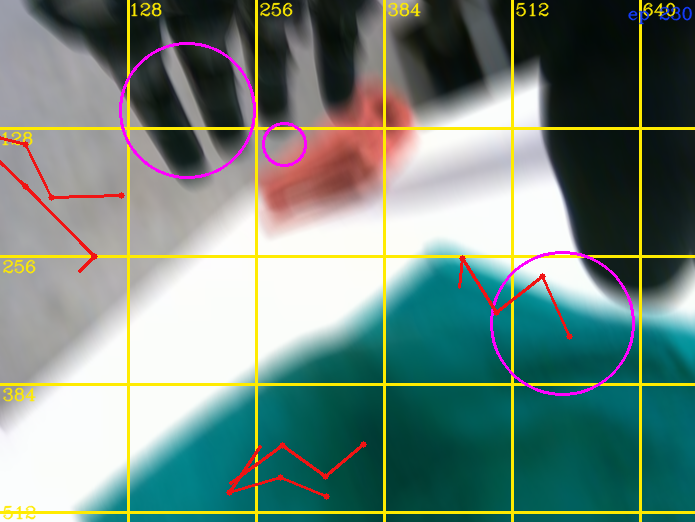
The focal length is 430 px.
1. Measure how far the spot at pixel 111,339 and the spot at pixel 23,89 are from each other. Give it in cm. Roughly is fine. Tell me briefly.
About 40 cm apart.
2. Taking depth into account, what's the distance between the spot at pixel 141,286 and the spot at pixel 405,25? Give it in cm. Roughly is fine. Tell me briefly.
Somewhere around 138 cm.
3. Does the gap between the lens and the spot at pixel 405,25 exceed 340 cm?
No
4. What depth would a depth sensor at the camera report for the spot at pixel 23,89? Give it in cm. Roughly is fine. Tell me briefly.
63 cm or so.
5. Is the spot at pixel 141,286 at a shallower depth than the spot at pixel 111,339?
No
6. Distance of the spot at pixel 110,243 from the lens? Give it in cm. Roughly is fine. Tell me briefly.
69 cm or so.
